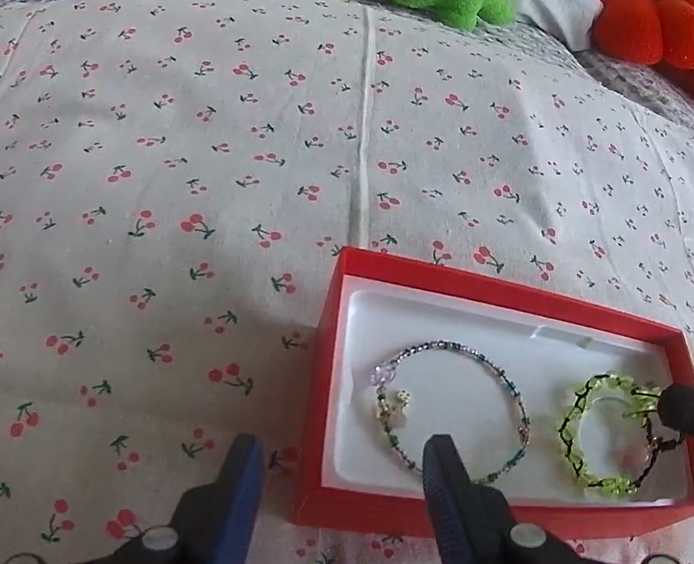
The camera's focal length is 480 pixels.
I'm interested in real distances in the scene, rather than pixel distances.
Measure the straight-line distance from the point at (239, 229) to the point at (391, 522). 16 cm
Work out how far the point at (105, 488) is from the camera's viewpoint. 15 cm
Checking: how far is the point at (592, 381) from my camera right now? 18 cm
